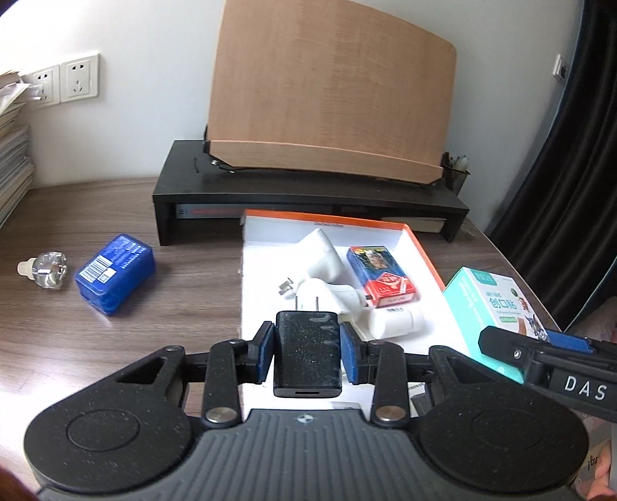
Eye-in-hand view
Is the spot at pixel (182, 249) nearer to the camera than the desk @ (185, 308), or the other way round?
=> The desk @ (185, 308)
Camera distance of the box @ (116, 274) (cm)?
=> Roughly 25.1 cm
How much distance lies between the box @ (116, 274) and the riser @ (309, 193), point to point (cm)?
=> Roughly 24.6 cm
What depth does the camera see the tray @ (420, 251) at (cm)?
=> Roughly 36.0 cm
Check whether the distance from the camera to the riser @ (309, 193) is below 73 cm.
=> Yep
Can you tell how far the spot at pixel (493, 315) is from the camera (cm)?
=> Roughly 15.5 cm
